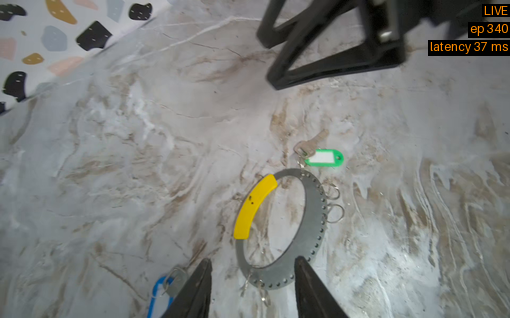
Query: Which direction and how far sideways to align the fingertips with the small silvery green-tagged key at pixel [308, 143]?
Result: Just about 7.9 centimetres to the right.
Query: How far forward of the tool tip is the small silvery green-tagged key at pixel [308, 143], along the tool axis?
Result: 16.3 centimetres more.
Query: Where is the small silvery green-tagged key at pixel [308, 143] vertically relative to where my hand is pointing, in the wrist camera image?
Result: Move 0.9 centimetres up.
